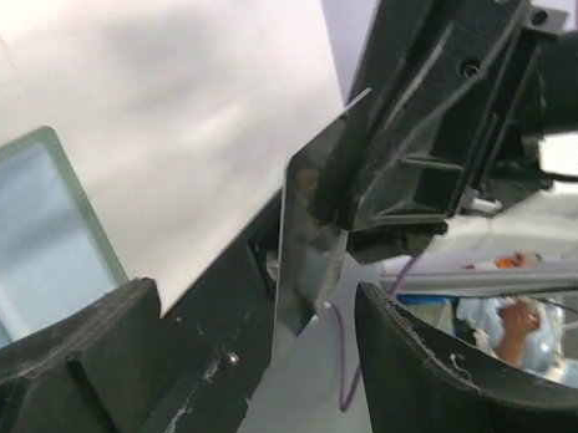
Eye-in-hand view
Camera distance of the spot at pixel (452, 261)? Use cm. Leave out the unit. 81.0
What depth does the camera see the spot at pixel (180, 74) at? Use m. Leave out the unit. 0.368
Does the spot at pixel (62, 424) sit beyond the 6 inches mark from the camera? Nope
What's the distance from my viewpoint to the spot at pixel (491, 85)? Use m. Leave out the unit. 0.200
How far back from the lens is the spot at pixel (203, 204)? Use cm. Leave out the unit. 38.5
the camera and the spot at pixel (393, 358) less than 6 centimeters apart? Nope
